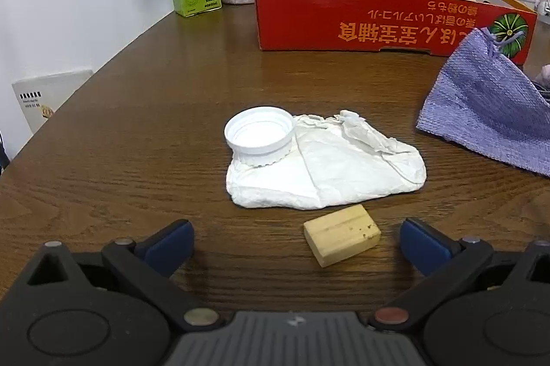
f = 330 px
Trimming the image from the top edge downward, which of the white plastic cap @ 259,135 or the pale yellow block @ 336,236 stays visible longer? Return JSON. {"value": "the pale yellow block"}
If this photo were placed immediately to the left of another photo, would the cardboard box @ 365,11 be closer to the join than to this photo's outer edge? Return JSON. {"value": "yes"}
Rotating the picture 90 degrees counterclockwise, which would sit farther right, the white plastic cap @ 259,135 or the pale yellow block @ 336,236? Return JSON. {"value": "the pale yellow block"}
